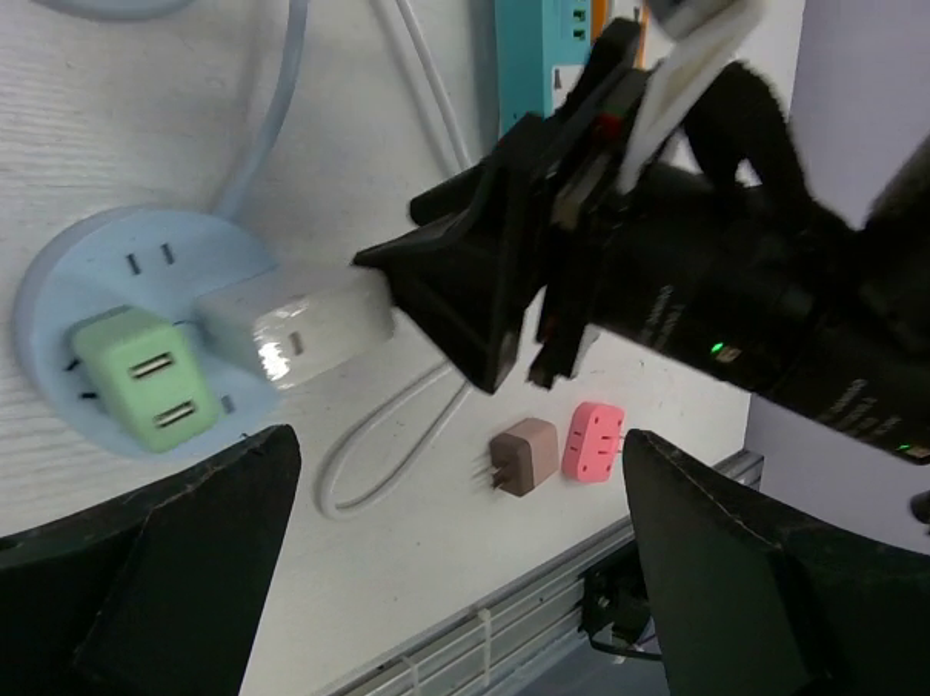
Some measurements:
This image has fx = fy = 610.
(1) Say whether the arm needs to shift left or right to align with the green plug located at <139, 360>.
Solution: left
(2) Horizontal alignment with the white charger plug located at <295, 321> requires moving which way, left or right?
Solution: left
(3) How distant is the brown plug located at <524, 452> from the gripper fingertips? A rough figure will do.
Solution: 11 inches
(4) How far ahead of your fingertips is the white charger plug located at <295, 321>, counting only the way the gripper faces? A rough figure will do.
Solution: 3 inches
